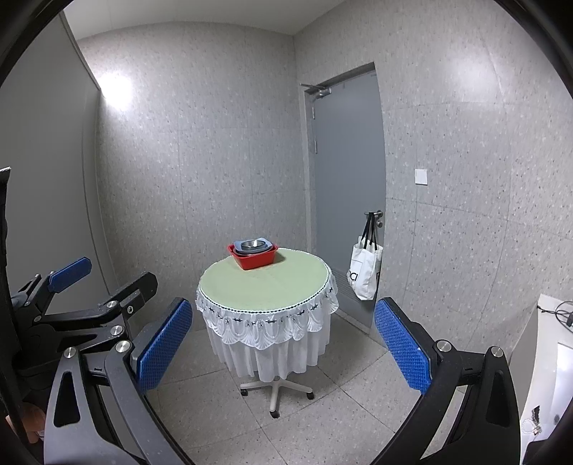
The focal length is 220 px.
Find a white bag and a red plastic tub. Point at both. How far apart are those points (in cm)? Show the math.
White bag: at (362, 275), depth ≈ 150.0 cm
Red plastic tub: at (247, 262), depth ≈ 101.7 cm
Offset across the image ≈ 74.5 cm
Depth offset = 150.0 − 101.7 = 48.3 cm
Straight-line distance = √(offset across the image² + depth offset²) = √(74.5² + 48.3²) = 88.8 cm
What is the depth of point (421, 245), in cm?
118.4
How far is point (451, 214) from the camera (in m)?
0.97
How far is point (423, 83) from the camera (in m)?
0.88
